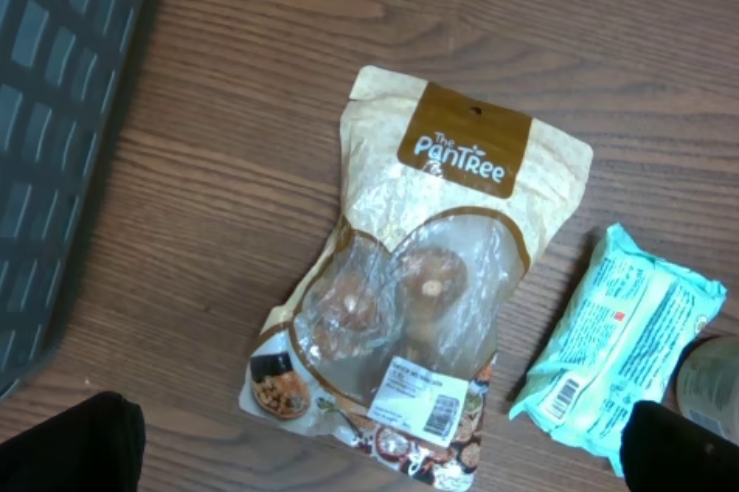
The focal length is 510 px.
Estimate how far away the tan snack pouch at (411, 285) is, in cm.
30.2
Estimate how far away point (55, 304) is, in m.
0.28
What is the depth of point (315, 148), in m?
0.32
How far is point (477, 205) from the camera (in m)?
0.28
